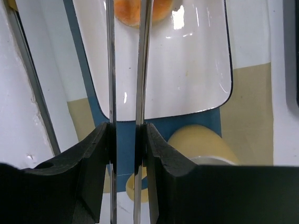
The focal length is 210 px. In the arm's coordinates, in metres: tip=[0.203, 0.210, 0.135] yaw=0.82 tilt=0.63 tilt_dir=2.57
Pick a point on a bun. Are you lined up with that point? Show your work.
Bun: at (133, 3)
Where the gripper would land if it went straight down: (141, 97)
Error right in the picture ~ -0.007 m
Error up in the picture ~ 0.098 m
Picture right, in the arm's axes = (cos(yaw), sin(yaw)) = (cos(0.82), sin(0.82)) = (0.682, 0.731)
Picture up, in the arm's axes = (-sin(yaw), cos(yaw)) = (-0.731, 0.682)
Move = error right * picture right + error up * picture up = -0.007 * (0.682, 0.731) + 0.098 * (-0.731, 0.682) = (-0.076, 0.062) m
Goal = tip + move = (0.203, 0.210) + (-0.076, 0.062) = (0.127, 0.272) m
Length of the move = sqrt((-0.076)**2 + 0.062**2) = 0.098 m
Lined up (within 0.02 m)? 0.098 >= 0.02, so no
